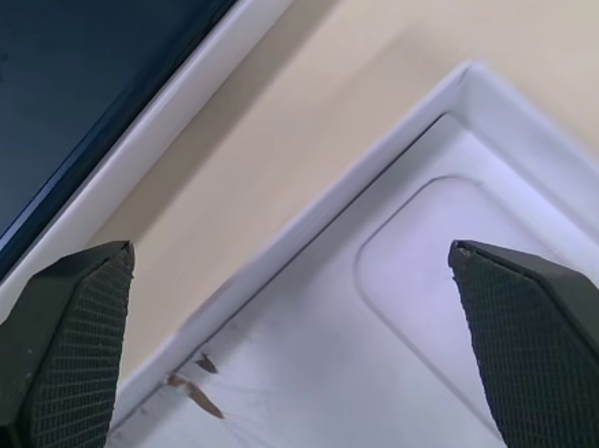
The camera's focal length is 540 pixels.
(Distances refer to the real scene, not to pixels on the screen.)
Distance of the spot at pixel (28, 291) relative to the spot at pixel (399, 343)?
Approximately 91 millimeters
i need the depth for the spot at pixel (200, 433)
Approximately 135 millimeters
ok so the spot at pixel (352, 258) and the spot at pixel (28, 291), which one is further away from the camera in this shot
The spot at pixel (352, 258)
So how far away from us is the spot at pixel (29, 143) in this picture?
Approximately 135 millimeters
